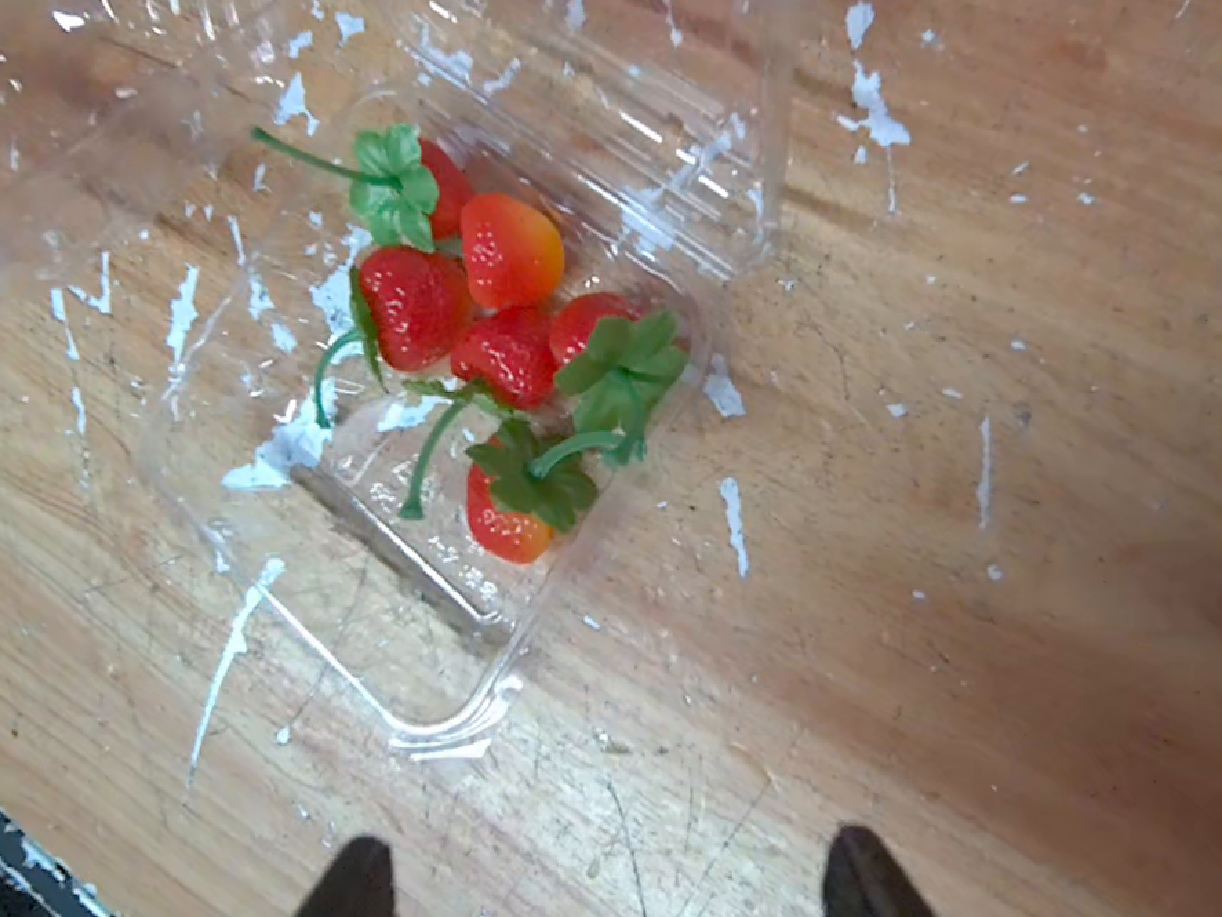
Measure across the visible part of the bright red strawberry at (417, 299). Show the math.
Physical size ≈ 2.5 cm
Endpoints: (400, 247), (437, 360)
Apparent size = √((437 − 400)² + (360 − 247)²) = 119 px
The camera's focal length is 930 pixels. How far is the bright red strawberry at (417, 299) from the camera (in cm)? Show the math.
Depth = focal length × physical size ÷ apparent size = 930 × 2.5 ÷ 119 = 19.5 cm
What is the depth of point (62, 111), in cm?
26.6
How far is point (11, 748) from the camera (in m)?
0.24
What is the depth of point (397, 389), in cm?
22.5
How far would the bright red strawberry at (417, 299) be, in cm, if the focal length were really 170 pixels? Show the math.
Depth = focal length × physical size ÷ apparent size = 170 × 2.5 ÷ 119 = 3.6 cm
